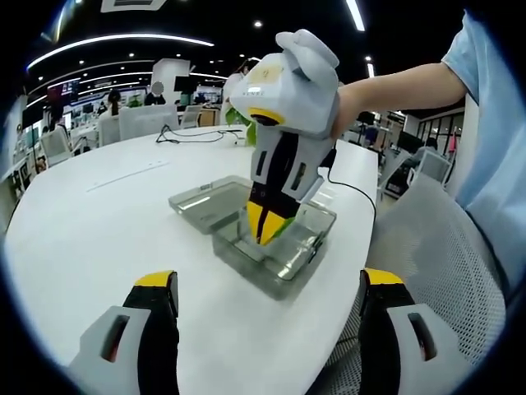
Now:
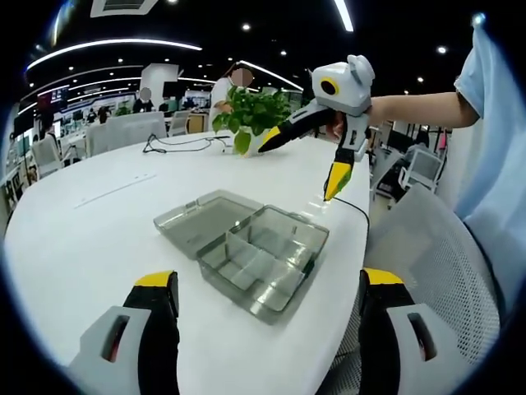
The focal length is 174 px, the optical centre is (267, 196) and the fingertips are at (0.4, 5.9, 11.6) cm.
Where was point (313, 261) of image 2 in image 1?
[321, 240]
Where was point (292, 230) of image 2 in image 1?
[301, 213]
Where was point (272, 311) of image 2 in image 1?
[280, 287]
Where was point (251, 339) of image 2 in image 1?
[259, 313]
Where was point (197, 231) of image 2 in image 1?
[211, 210]
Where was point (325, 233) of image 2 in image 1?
[332, 216]
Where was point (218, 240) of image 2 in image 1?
[231, 217]
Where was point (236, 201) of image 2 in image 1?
[248, 185]
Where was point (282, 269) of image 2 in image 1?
[291, 248]
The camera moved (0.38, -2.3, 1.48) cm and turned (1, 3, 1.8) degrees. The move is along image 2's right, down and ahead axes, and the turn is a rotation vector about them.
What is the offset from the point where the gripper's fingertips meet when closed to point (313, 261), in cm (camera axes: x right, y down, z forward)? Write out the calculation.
Match in image 1: (321, 240)
Lens distortion: too large to triangulate
Estimated depth ≈ 19.7 cm
Right of the camera ≈ 5.7 cm
Down from the camera ≈ 8.0 cm
Offset = (right, down, depth) - fingertips = (5.7, 8.0, 19.7) - (0.4, 5.9, 11.6) = (5.3, 2.1, 8.1) cm
Between the fingers? no
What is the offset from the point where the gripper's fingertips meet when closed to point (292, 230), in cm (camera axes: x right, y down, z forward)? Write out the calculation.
Match in image 1: (301, 213)
Lens distortion: small
Corrected for the turn = (301, 213) rotated by (-1, -3, -1.8) degrees = (292, 215)
Parallax in y = 215 - 230 = -15 px
Pixels from centre = 215 - 196 = 19 px
Depth = (focal length × move down - pixels from centre × move ahead) / parallax = (174 × (-2.3) - 19 × 1.48) / (-15) = (-400.2 - 28.12) / (-15) = -428.32 / (-15) = 28.6 cm
Right of the camera ≈ 4.2 cm
Down from the camera ≈ 5.8 cm
Offset = (right, down, depth) - fingertips = (4.2, 5.8, 28.6) - (0.4, 5.9, 11.6) = (3.8, -0.1, 17.0) cm
Between the fingers? no
